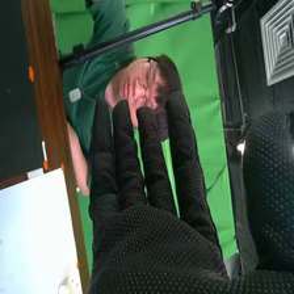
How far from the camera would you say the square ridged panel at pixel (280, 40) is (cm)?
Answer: 151.9 centimeters from the camera.
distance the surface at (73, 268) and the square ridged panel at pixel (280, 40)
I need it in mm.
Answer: Around 2084 millimeters.
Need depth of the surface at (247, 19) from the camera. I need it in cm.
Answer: Roughly 195.4 centimeters from the viewpoint.
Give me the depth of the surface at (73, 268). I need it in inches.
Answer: The surface at (73, 268) sits about 14.1 inches away.
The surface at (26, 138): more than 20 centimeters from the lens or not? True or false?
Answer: True
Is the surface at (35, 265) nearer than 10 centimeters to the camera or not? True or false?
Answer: False
